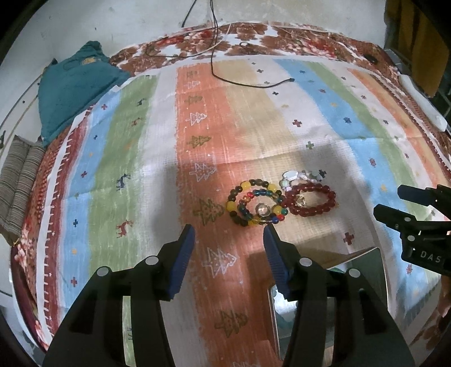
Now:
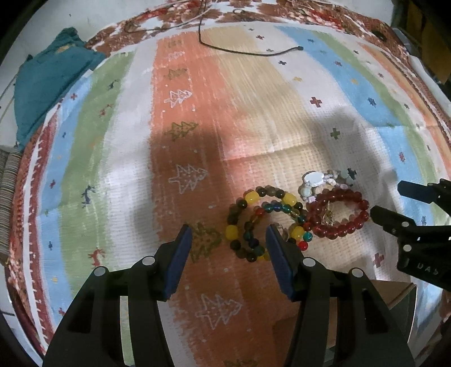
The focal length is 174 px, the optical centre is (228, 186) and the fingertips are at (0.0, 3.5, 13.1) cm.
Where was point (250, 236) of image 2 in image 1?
[243, 208]
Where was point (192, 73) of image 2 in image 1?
[206, 100]
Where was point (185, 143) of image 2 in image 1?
[202, 150]
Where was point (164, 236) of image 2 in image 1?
[184, 207]
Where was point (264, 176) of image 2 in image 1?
[255, 172]
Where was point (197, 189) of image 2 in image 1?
[209, 179]
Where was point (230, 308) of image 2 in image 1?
[228, 260]
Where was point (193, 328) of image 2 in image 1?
[198, 276]
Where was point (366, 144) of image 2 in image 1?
[335, 152]
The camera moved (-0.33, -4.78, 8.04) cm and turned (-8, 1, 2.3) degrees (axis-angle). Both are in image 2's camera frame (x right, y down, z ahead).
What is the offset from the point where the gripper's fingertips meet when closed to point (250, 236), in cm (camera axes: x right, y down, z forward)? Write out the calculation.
Same point in image 1: (243, 208)
Lens distortion: small
Without the rotation = (243, 208) rotated by (8, -1, -2.3) degrees = (240, 183)
Disparity in y = 183 - 236 = -53 px
Pixels from centre = 183 - 186 = -3 px
Depth = (focal length * move down - pixels from centre * move ahead) / disparity = (174 * (-4.78) - (-3) * 8.04) / (-53) = (-831.72 - (-24.12)) / (-53) = -807.6 / (-53) = 15.2 cm
Right of the camera ≈ 2.0 cm
Down from the camera ≈ 4.6 cm
Offset = (right, down, depth) - fingertips = (2.0, 4.6, 15.2) - (0.0, 3.5, 13.1) = (2.0, 1.1, 2.1) cm
Between the fingers? no
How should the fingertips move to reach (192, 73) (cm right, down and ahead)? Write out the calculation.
Same point in image 1: (206, 100)
Lens distortion: too large to triangulate
Estimated depth ≈ 23.5 cm
Right of the camera ≈ -5.8 cm
Down from the camera ≈ -18.4 cm
Offset = (right, down, depth) - fingertips = (-5.8, -18.4, 23.5) - (0.0, 3.5, 13.1) = (-5.8, -21.9, 10.4) cm
Between the fingers? no
